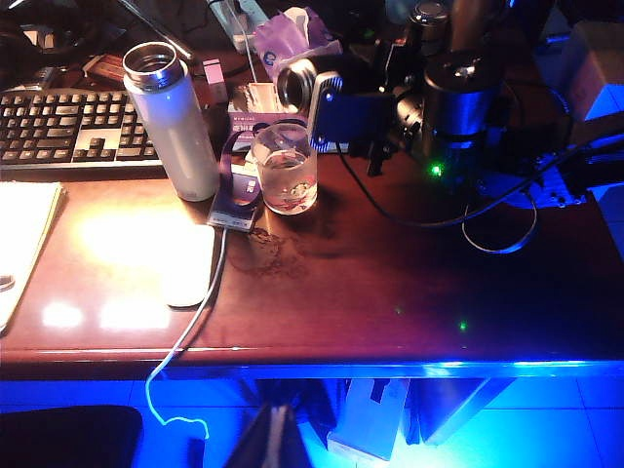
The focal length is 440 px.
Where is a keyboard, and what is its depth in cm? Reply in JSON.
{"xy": [68, 132], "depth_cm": 63.8}
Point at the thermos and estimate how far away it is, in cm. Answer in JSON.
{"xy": [177, 127], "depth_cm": 49.1}
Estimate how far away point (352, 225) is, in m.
0.570
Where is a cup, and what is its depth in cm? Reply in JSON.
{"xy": [287, 172], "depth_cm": 51.1}
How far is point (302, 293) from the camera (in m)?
0.518
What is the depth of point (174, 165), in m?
0.539
